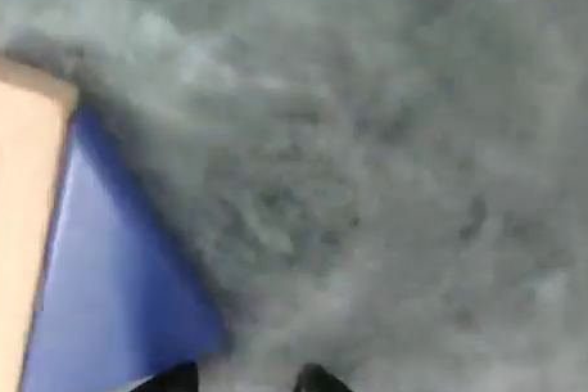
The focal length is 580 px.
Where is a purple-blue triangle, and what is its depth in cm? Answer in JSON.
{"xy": [123, 310], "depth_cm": 11.2}
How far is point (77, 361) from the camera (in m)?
0.12
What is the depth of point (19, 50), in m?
0.09
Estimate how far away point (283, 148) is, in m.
0.10
